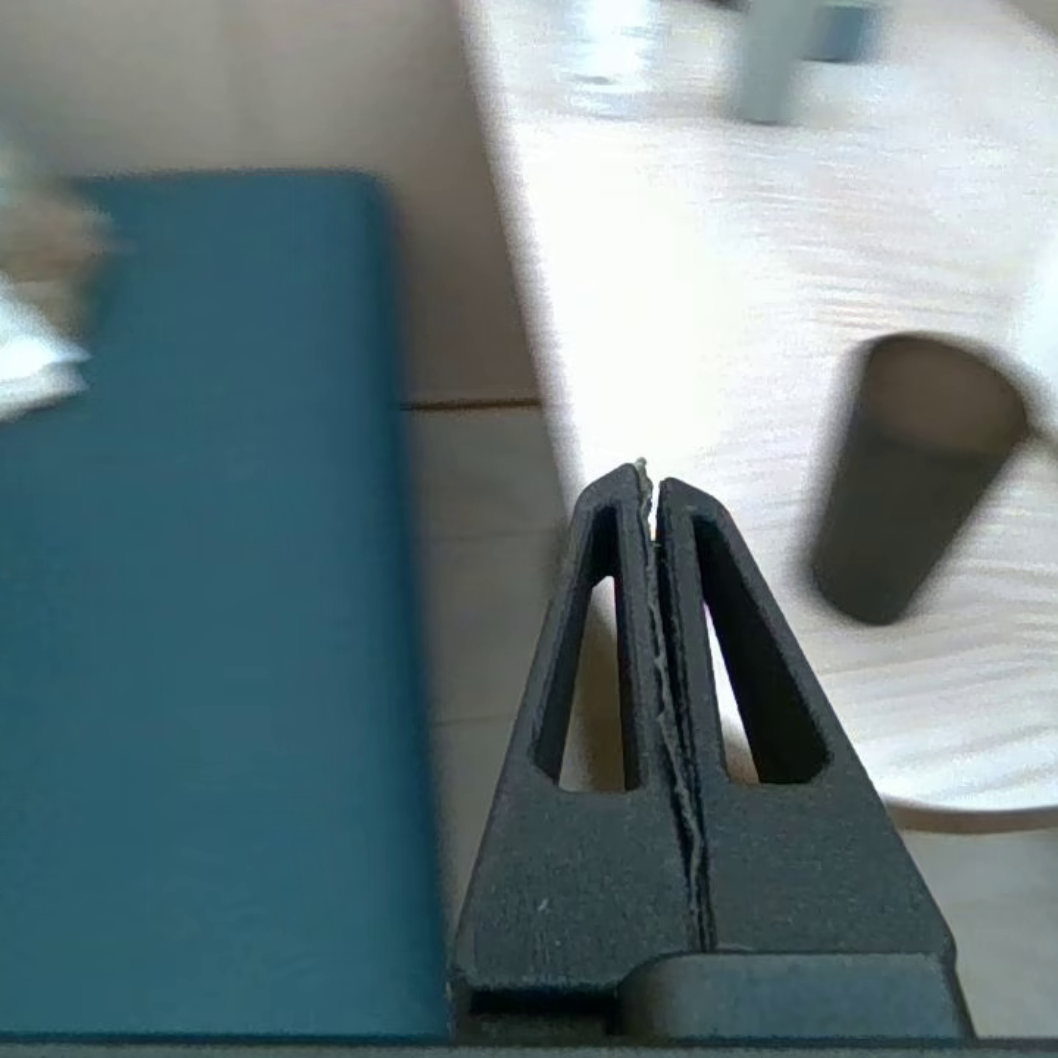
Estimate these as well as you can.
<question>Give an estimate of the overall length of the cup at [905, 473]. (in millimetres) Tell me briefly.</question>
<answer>around 131 mm</answer>
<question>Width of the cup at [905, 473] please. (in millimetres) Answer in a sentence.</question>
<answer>I'd estimate 59 mm.</answer>
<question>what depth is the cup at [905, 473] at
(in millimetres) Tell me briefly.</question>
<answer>Approximately 373 mm.</answer>
